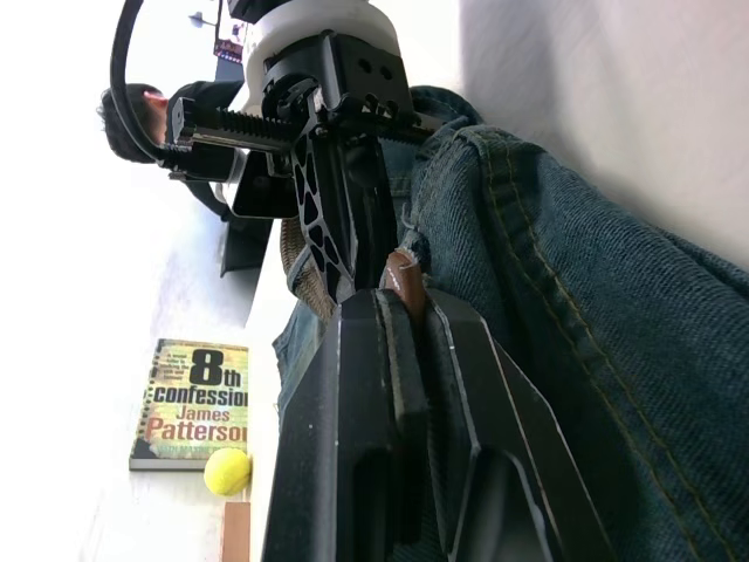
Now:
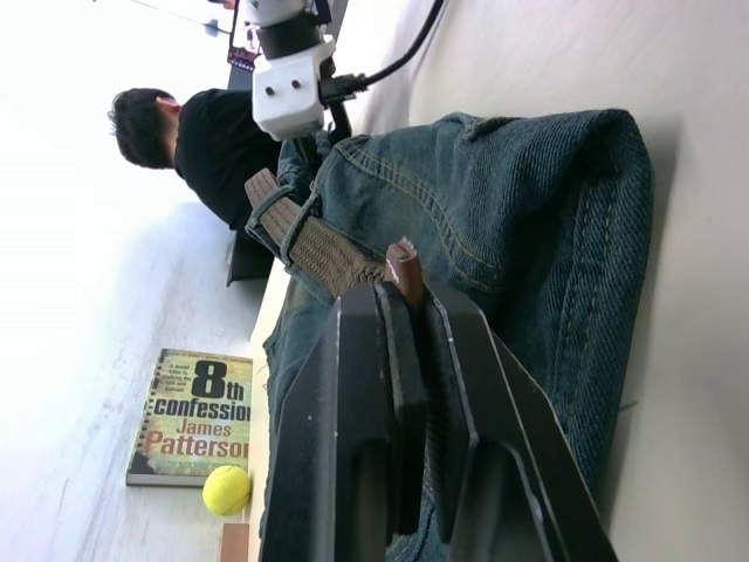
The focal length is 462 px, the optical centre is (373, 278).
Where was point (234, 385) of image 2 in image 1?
[231, 372]
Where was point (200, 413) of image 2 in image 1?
[199, 400]
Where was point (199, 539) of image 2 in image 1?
[202, 519]
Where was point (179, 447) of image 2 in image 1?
[180, 433]
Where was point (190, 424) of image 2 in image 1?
[189, 410]
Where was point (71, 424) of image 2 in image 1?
[73, 414]
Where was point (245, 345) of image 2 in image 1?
[240, 334]
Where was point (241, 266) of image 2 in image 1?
[234, 257]
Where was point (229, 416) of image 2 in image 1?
[228, 402]
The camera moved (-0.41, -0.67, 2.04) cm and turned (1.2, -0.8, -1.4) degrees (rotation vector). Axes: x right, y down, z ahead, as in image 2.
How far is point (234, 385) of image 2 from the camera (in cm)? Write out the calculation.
Same point in image 1: (231, 372)
Lens distortion: small
Without the rotation = (231, 372) rotated by (-1.2, 0.8, 1.4) degrees = (235, 378)
Parallax in y = 378 - 385 = -7 px, too small to triangulate
Depth: about 79.6 cm
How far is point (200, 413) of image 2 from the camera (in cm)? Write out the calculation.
Same point in image 1: (199, 400)
Lens distortion: small
Without the rotation = (199, 400) rotated by (-1.2, 0.8, 1.4) degrees = (202, 406)
Parallax in y = 406 - 413 = -7 px, too small to triangulate
Depth: about 73.4 cm
